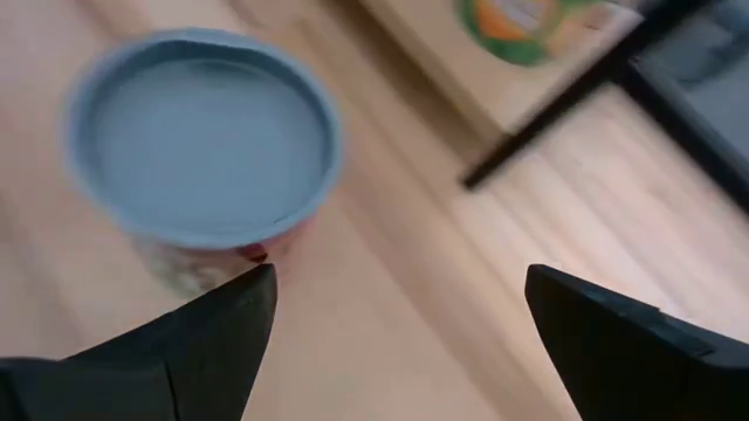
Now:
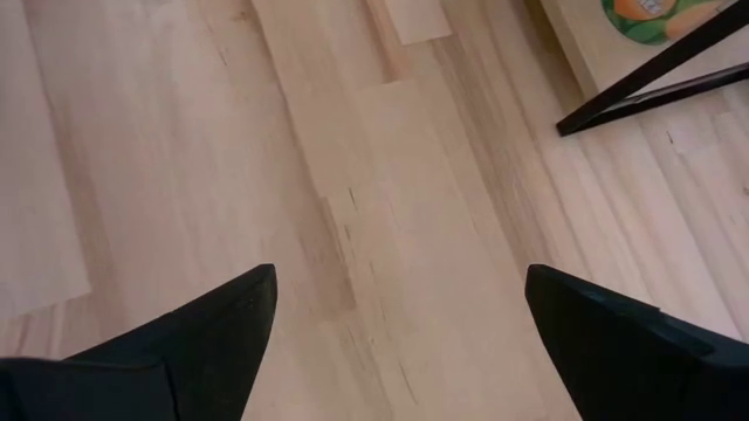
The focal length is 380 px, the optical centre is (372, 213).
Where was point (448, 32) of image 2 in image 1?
hidden
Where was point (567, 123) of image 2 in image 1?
[474, 173]
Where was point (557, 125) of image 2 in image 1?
[463, 180]
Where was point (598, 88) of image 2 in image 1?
[500, 125]
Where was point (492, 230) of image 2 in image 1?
[428, 353]
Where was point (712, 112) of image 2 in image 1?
[600, 124]
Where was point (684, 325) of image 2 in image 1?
on the gripper
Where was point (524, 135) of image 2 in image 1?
[427, 202]
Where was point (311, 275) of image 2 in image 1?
out of view
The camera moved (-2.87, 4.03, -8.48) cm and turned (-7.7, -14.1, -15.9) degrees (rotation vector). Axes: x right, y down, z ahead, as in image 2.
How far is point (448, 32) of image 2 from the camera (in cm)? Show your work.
Same point in image 1: hidden, so can't triangulate
Estimated depth ≈ 28.6 cm
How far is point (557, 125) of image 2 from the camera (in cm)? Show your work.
Same point in image 1: (463, 180)
Lens distortion: small
Corrected for the turn = (463, 180) rotated by (7.7, 14.1, 15.9) degrees = (586, 166)
Shift in y = 166 - 125 = 41 px
Pixels from centre = 166 - 213 = -47 px
Depth = (focal length * move down - pixels from centre * move ahead) / shift = (380 * 4.03 - (-47) * (-8.48)) / 41 = (1531.4 - 398.56) / 41 = 1132.84 / 41 = 27.6 cm
